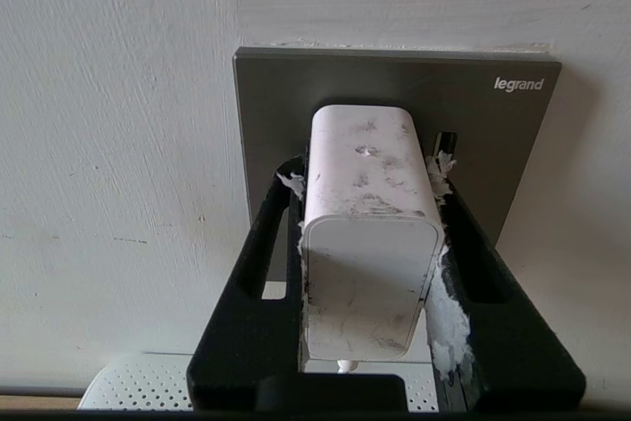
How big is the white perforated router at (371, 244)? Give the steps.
Actual span ≈ 6.7 cm
Opposite edges: (367, 360), (378, 106)
Span in pixels = sqrt((378 - 367)^2 + (360 - 106)^2) = 254 px
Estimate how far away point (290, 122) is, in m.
0.12
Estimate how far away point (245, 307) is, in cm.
7.8
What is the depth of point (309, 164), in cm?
10.3
